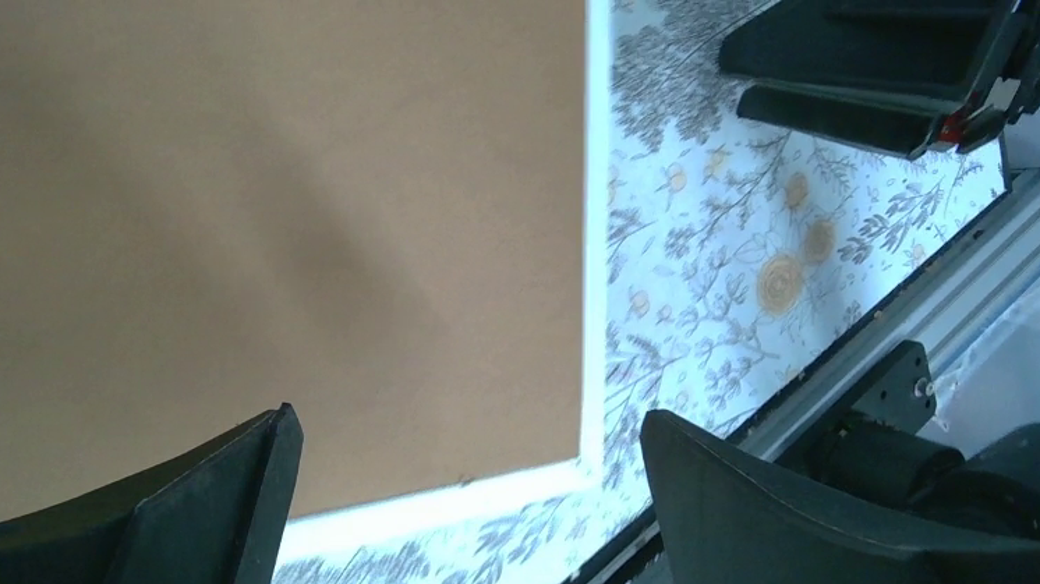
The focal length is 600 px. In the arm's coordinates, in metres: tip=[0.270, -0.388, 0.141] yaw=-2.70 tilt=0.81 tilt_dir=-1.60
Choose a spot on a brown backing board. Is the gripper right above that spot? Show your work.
Brown backing board: pixel (234, 195)
Where the gripper would land: (360, 348)
Error right in the image ≈ -0.044 m
Error up in the image ≈ 0.059 m
Image right, in the arm's axes = (cos(yaw), sin(yaw)) = (cos(-2.70), sin(-2.70)) = (-0.904, -0.427)
Image up, in the arm's axes = (-sin(yaw), cos(yaw)) = (0.427, -0.904)
Move = error right · image right + error up · image up = -0.044 · (-0.904, -0.427) + 0.059 · (0.427, -0.904) = (0.065, -0.035) m
New position = tip + move = (0.270, -0.388) + (0.065, -0.035) = (0.335, -0.423) m
Length of the move = √(0.065² + (-0.035)²) = 0.074 m
Lined up (within 0.02 m)? 0.074 ≥ 0.02, so no
